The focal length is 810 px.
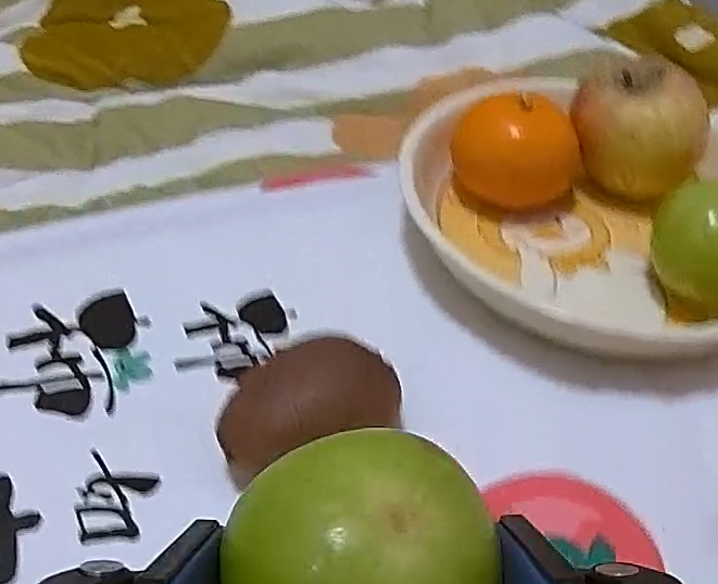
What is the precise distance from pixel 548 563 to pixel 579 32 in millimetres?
862

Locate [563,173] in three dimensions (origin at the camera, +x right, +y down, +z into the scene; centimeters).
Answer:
(9.5, -5.6, 36.7)

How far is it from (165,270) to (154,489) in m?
0.118

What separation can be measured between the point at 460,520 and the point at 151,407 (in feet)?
0.648

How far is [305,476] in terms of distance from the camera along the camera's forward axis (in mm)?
129

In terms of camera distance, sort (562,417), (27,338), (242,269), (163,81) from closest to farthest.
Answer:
(562,417), (27,338), (242,269), (163,81)

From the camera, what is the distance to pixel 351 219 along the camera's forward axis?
389 millimetres

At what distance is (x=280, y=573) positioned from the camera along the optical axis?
0.393 feet

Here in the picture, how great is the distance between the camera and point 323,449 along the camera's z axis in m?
0.134

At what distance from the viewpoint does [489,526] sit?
0.434 feet

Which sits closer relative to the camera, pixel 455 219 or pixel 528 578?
pixel 528 578

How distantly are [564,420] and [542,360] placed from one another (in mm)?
31

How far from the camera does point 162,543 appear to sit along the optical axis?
25.6 centimetres

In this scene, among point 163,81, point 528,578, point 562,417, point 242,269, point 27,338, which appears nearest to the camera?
point 528,578

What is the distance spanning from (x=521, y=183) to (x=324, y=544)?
270 mm

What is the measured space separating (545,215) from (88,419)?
228 millimetres

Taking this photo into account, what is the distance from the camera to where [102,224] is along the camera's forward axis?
0.389 meters

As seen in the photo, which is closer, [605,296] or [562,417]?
[562,417]

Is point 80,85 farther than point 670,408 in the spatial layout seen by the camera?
Yes

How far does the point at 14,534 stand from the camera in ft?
0.836

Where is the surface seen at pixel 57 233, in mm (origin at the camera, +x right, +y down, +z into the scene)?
(-150, -31, 385)

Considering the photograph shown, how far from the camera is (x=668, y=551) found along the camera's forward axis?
0.837 ft

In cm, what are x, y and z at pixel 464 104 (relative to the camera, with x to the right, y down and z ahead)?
(5.4, -9.6, 40.6)
